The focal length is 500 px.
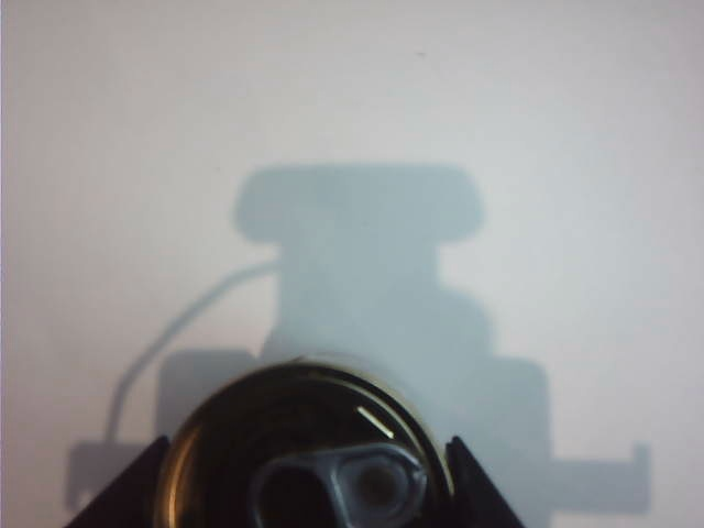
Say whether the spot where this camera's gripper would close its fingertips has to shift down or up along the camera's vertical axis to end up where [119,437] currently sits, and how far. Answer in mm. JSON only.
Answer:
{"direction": "down", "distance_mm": 21}

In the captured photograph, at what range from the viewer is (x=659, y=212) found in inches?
6.41

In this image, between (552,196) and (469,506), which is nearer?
(469,506)

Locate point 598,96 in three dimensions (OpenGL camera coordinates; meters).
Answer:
(0.082, 0.056, -0.171)

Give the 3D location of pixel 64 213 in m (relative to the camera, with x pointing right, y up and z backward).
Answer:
(-0.107, 0.018, -0.182)

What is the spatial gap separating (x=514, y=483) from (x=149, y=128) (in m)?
0.174

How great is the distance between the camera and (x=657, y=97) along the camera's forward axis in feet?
0.554

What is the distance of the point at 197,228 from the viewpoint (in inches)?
6.96

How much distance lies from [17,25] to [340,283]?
16.6 centimetres

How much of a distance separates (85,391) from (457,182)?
0.478ft

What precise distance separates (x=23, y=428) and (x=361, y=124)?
0.157 m

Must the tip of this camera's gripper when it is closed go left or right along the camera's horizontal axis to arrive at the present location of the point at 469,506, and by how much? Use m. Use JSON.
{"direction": "right", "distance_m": 0.027}

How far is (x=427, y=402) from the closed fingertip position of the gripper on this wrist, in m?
0.072

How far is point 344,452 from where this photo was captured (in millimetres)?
87

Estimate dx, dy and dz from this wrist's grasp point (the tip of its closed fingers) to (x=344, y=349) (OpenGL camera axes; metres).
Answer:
(0.004, 0.008, -0.070)

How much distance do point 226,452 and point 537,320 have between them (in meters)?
0.109

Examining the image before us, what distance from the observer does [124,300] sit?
0.175 meters

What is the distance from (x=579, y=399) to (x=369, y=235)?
3.32 inches

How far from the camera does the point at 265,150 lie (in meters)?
0.179

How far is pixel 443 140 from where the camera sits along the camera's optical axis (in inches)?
6.82

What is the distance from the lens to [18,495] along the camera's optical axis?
16.8 centimetres

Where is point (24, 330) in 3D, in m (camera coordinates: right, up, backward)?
(-0.117, -0.024, -0.177)

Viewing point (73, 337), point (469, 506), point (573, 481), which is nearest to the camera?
point (469, 506)

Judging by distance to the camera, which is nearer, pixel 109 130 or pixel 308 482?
pixel 308 482

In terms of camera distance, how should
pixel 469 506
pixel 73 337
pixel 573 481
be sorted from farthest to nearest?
pixel 73 337 → pixel 573 481 → pixel 469 506

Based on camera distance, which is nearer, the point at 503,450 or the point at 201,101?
the point at 503,450

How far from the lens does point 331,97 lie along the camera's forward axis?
0.589 ft
